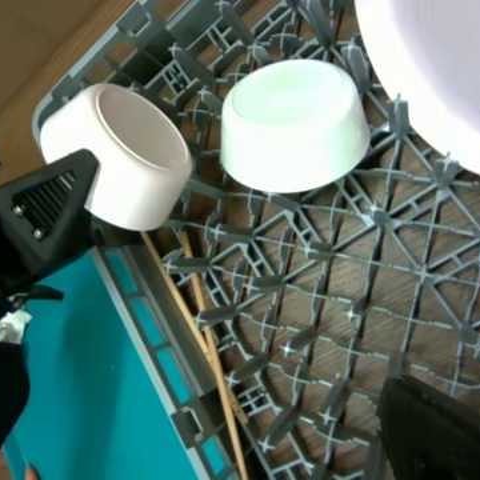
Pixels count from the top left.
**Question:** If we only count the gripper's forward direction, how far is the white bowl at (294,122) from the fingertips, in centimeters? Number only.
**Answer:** 25.1

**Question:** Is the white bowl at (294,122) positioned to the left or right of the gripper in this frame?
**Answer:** right

